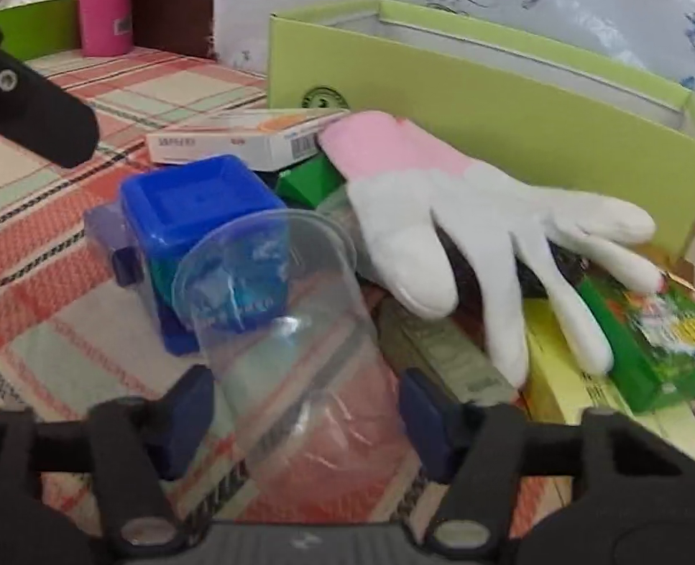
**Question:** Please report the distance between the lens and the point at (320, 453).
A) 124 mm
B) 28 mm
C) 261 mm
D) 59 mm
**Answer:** A)

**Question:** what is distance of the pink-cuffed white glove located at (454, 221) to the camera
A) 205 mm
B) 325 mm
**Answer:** A)

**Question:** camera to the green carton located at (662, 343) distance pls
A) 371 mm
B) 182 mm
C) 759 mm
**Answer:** B)

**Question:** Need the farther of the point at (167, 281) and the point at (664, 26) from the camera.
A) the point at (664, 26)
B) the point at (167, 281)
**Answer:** A)

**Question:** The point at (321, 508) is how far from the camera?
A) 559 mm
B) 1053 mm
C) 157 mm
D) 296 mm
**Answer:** C)

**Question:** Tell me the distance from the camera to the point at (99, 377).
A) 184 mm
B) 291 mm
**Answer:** A)

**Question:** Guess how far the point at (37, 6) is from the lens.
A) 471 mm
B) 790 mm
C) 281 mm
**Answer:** A)

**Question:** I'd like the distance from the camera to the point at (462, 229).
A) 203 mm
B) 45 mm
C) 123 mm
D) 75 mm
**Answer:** A)

